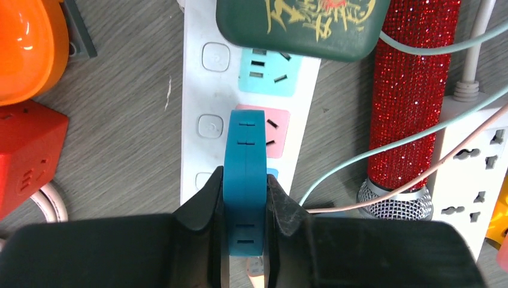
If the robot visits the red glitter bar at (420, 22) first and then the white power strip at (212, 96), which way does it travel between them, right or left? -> left
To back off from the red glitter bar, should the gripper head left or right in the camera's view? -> left
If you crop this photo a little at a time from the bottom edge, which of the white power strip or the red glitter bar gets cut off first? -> the white power strip
